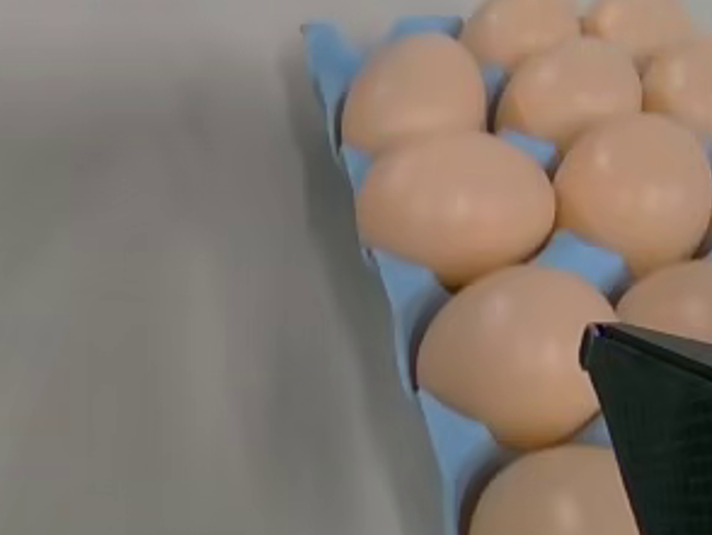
Work out how far point (x=190, y=131) is from the camera's viewpoint. Answer in meters. A rough figure will do.
=> 0.34 m
Point (x=427, y=93) vs point (x=342, y=446), which is nearer the lens?
=> point (x=342, y=446)
depth from camera for point (x=466, y=206)
Answer in meters. A rough figure will do.
=> 0.25 m
Of point (x=204, y=420) and point (x=572, y=495), which has the smaller depth?
=> point (x=572, y=495)
I'd like the distance from the camera to point (x=185, y=320). Answer in meters. A rough figure will do.
=> 0.27 m
distance point (x=466, y=206) and point (x=427, y=93)
Answer in meters. A rough figure will do.
=> 0.05 m
Quick check: how far is point (x=572, y=495) from point (x=190, y=131), in meters? A rough figure will do.
=> 0.20 m
